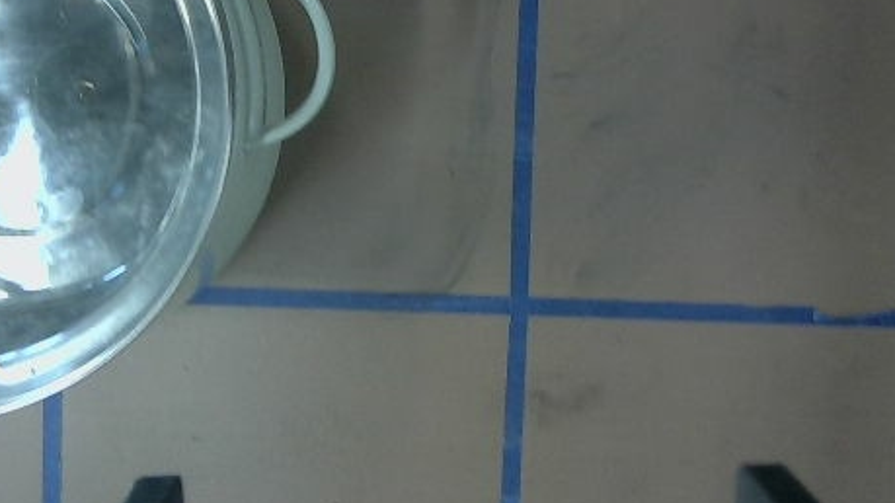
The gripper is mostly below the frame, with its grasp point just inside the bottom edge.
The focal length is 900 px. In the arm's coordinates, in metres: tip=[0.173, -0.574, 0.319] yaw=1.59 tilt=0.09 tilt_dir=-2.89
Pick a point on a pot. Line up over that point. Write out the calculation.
Pot: at (24, 121)
Where the gripper would land: (425, 263)
Offset right in the image: about -0.182 m
Offset up in the image: about 0.076 m
Image right, in the arm's axes = (cos(yaw), sin(yaw)) = (cos(1.59), sin(1.59)) = (-0.019, 1.000)
Image up, in the arm's axes = (-sin(yaw), cos(yaw)) = (-1.000, -0.019)
Move = offset right * image right + offset up * image up = -0.182 * (-0.019, 1.000) + 0.076 * (-1.000, -0.019) = (-0.073, -0.183) m
Target = tip + move = (0.173, -0.574) + (-0.073, -0.183) = (0.100, -0.757) m
Distance to move = sqrt((-0.073)^2 + (-0.183)^2) = 0.197 m
Lined up to begin with (within 0.02 m)? 0.197 >= 0.02, so no
